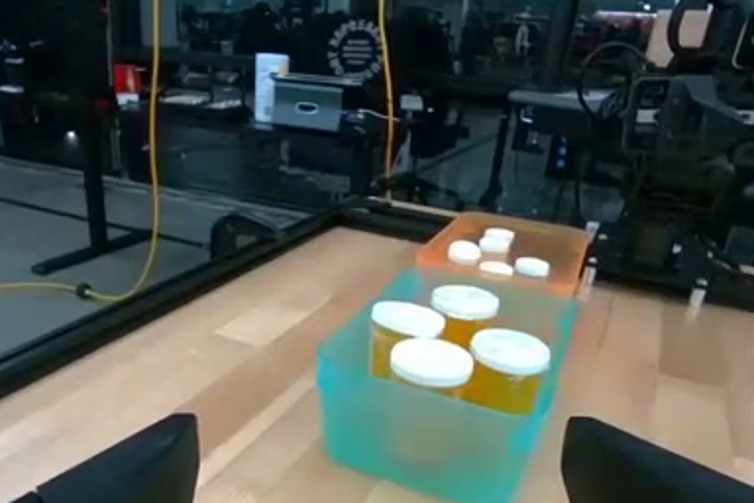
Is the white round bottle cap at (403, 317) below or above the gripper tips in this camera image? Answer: above
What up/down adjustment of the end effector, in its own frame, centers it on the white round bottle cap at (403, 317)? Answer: down by 6.4 centimetres
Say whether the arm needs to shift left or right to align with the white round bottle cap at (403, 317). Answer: right
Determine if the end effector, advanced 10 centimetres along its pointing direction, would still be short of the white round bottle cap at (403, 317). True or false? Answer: true
